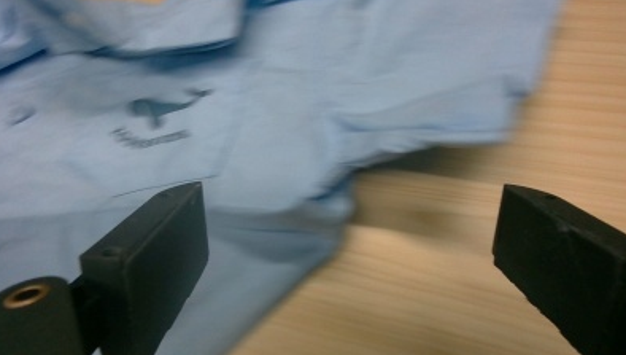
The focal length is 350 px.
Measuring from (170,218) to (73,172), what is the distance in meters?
0.131

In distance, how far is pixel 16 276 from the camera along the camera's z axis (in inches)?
5.52

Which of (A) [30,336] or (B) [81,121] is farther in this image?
(B) [81,121]

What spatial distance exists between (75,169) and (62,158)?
0.013 meters

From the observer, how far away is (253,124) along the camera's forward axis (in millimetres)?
176

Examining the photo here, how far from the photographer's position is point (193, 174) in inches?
6.43

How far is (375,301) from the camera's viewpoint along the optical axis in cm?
12.7

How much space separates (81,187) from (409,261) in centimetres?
15.5

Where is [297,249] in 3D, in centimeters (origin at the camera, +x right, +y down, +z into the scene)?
(-0.6, 2.9, 13.9)

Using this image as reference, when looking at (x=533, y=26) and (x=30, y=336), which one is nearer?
(x=30, y=336)

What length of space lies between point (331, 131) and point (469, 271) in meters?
0.084

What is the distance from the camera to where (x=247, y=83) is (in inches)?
7.57

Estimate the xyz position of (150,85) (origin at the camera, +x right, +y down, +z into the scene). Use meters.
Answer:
(-0.094, -0.053, 0.199)

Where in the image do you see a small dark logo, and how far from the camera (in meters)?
[153, 117], 0.186 meters

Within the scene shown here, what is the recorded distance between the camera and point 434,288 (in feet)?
0.417

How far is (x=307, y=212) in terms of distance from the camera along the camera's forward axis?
143 mm

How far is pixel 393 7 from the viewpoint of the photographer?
0.203m
